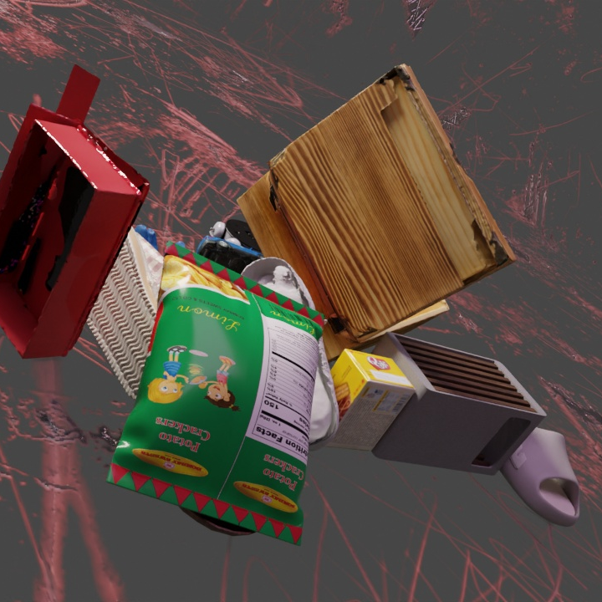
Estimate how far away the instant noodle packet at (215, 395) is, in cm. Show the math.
Edges: (254, 283), (194, 513)
True size across the line of sight ~ 22.7 cm
Size in pixels = sqrt((254 - 194)**2 + (513 - 283)**2) = 238 px
Focal length ~ 770 px
Distance from the camera = focal length * true size / size in pixels = 770 * 22.7 / 238 = 73.4 cm
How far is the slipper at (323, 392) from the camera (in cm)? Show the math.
Edges: (261, 257), (333, 434)
True size across the line of sight ~ 22.6 cm
Size in pixels = sqrt((333 - 261)**2 + (434 - 257)**2) = 191 px
Distance from the camera = focal length * true size / size in pixels = 770 * 22.6 / 191 = 91.1 cm
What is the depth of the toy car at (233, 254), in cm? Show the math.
Edges: (201, 240), (258, 259)
True size across the line of sight ~ 9.1 cm
Size in pixels = sqrt((258 - 201)**2 + (259 - 240)**2) = 60 px
Distance from the camera = focal length * true size / size in pixels = 770 * 9.1 / 60 = 116.8 cm
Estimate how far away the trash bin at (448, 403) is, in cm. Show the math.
Edges: (395, 418), (544, 418)
True size across the line of sight ~ 19.9 cm
Size in pixels = 544 - 395 = 149 px
Distance from the camera = focal length * true size / size in pixels = 770 * 19.9 / 149 = 102.8 cm
